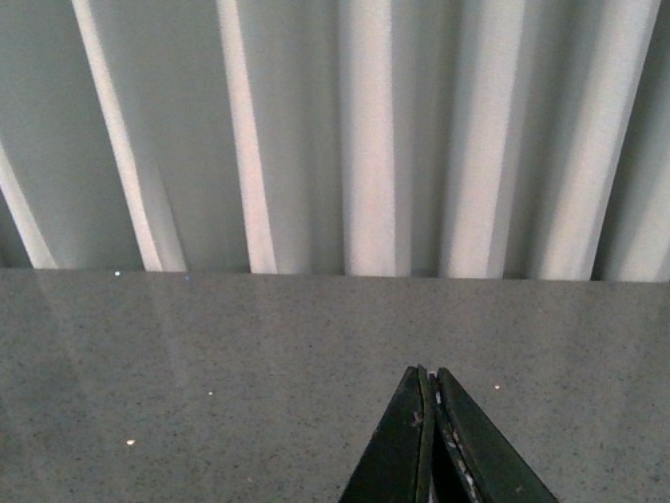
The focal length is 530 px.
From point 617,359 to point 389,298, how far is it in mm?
230

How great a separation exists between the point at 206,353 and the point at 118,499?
15.6 centimetres

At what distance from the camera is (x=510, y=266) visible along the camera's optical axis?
0.616 m

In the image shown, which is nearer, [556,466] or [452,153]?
[556,466]

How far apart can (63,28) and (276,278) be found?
32.1 cm

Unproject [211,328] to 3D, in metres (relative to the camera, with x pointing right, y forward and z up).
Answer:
(-0.122, 0.538, -0.077)

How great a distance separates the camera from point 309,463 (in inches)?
15.22

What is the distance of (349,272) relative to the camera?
632mm

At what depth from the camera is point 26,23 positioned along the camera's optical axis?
1.687ft

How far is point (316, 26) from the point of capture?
0.517m

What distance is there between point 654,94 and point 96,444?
0.578 metres

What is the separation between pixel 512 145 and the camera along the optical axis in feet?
1.695

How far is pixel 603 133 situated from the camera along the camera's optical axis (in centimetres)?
48.6

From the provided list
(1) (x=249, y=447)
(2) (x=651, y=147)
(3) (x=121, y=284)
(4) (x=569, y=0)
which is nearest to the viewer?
(1) (x=249, y=447)

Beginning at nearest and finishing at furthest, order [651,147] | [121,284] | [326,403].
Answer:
[326,403] < [651,147] < [121,284]

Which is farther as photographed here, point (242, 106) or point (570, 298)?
point (570, 298)

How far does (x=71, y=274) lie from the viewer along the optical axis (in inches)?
25.00

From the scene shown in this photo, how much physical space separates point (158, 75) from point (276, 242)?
205mm

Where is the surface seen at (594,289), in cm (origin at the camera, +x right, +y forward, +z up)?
(28.9, 57.4, -4.2)

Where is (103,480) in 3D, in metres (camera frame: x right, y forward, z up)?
(-0.164, 0.385, -0.163)

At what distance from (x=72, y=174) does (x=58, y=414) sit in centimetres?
27.7

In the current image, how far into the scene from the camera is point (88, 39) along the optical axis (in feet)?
1.597

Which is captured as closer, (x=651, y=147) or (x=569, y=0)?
(x=569, y=0)
